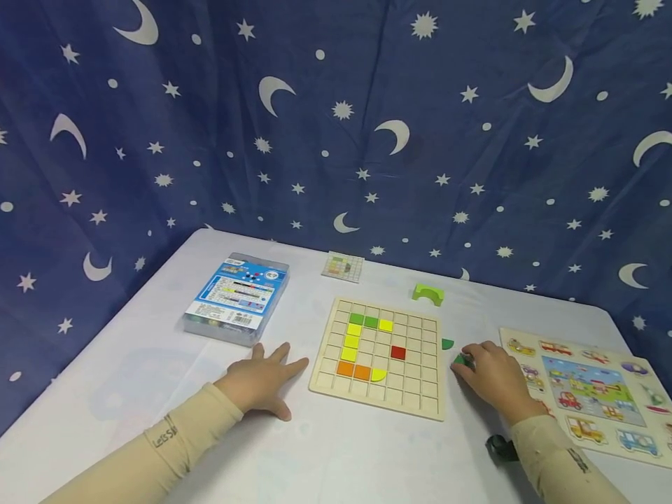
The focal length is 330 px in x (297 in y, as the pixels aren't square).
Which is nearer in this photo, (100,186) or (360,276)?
(100,186)

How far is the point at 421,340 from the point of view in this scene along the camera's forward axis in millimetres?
639

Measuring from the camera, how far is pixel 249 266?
68.9cm

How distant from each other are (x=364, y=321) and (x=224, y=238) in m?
0.40

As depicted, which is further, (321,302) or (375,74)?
(321,302)

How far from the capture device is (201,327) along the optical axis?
1.909 feet

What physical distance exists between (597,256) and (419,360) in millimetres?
469

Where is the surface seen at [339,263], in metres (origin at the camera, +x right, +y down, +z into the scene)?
(0.009, 0.030, 0.790)

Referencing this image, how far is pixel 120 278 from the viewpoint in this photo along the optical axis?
0.61 m

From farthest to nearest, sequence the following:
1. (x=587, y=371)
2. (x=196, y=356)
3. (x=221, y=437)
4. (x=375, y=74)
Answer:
1. (x=587, y=371)
2. (x=196, y=356)
3. (x=375, y=74)
4. (x=221, y=437)

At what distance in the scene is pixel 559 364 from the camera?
63.7cm

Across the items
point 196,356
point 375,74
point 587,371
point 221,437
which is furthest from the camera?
point 587,371

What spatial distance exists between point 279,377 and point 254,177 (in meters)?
0.43

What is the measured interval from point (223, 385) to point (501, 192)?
1.971 feet

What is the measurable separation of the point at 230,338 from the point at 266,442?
7.40 inches

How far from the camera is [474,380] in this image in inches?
21.03

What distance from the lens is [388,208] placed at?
68.8cm

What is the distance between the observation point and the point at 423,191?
0.65 m

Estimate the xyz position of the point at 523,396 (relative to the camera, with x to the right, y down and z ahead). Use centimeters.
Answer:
(27.9, 23.8, 49.3)

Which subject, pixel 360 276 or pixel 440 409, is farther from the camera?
pixel 360 276

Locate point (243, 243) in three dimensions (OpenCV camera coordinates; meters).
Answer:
(-0.222, -0.022, 0.807)

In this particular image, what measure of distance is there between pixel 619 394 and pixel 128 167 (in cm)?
100.1

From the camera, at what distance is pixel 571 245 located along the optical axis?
699 millimetres
